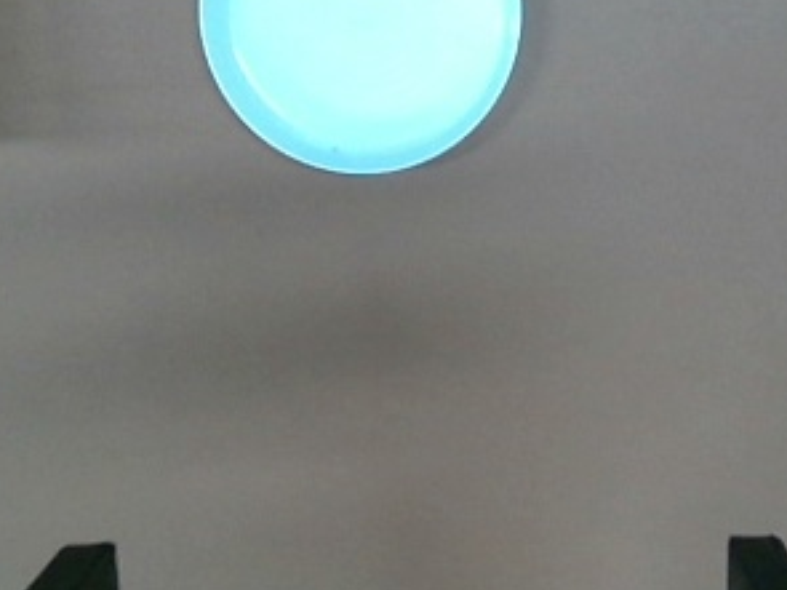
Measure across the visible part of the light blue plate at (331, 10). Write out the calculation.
Physical size ≈ 18.5 cm
Edge pixels: (198, 10), (518, 10)
Size in pixels = 518 - 198 = 320 px
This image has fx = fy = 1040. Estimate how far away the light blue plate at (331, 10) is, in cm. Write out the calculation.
Distance = focal length · physical size / size in pixels = 1040 · 18.5 / 320 = 60.1 cm
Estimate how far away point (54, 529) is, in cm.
67.2
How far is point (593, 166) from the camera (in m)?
0.621
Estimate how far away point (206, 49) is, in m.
0.595
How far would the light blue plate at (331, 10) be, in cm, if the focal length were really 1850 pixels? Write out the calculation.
Distance = focal length · physical size / size in pixels = 1850 · 18.5 / 320 = 107.0 cm
